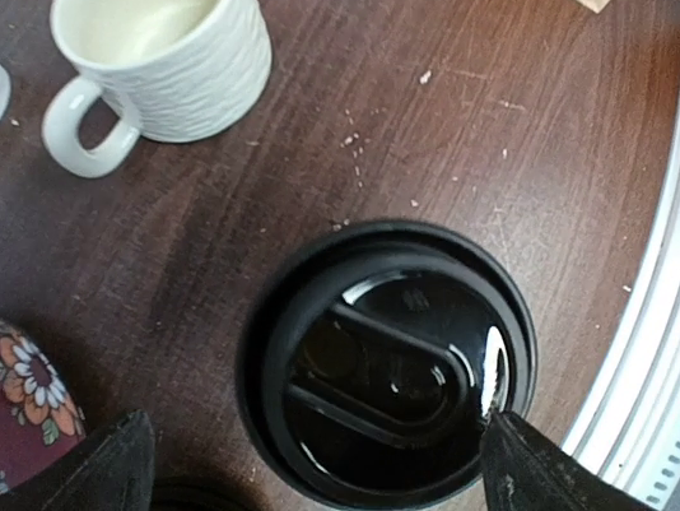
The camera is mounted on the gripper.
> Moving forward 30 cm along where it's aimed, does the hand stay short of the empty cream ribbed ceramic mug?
no
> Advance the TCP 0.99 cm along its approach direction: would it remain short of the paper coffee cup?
yes
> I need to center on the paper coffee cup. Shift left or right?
From what I can see, right.
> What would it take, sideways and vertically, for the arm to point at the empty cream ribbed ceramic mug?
It needs 9.4 cm left and 9.6 cm up.
